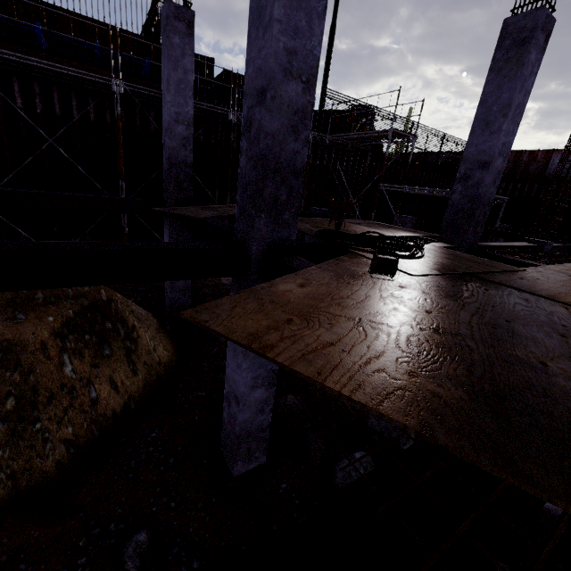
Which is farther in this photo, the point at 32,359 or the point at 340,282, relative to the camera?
the point at 32,359

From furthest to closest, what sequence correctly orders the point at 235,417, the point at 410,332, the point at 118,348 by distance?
the point at 118,348 → the point at 235,417 → the point at 410,332

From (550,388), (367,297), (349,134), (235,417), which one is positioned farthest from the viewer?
(349,134)

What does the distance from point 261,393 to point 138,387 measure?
11.5ft

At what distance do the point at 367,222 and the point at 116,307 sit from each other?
704cm

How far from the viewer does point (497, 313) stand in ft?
7.72

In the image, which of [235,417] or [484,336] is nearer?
[484,336]

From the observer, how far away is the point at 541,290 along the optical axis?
321 cm

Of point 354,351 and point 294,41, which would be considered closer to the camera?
point 354,351

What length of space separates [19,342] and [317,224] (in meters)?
5.62

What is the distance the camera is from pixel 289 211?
356cm

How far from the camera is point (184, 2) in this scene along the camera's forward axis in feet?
20.4

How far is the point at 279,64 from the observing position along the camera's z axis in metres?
2.90

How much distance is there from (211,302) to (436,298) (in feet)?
6.37

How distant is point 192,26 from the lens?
6.39 metres

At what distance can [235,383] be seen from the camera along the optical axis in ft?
14.3

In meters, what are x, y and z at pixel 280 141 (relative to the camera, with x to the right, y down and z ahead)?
(-0.05, -1.61, 3.18)

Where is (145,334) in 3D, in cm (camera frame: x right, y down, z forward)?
(-326, 113, 666)

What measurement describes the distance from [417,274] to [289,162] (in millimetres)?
1905

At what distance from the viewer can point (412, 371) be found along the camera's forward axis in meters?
1.40

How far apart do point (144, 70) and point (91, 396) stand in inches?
585

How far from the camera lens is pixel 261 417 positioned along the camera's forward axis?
4.62 m

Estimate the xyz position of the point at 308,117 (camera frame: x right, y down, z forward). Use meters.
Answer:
(0.26, -1.92, 3.26)
